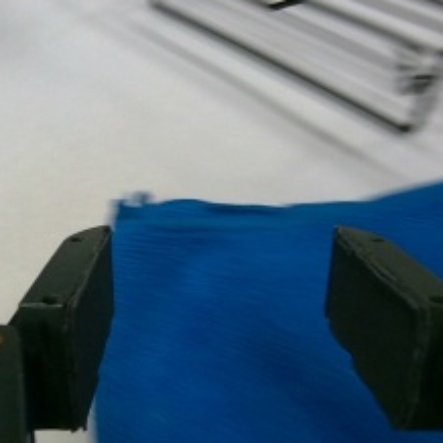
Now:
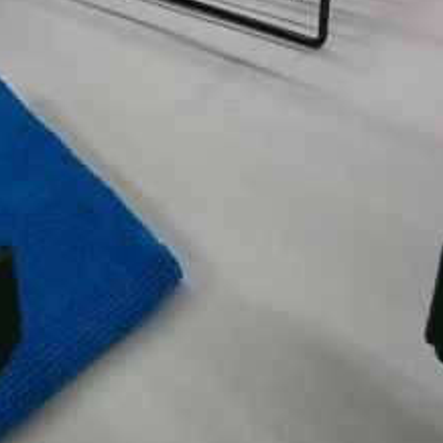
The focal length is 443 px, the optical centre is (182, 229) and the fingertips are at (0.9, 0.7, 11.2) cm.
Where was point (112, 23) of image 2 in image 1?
[202, 78]
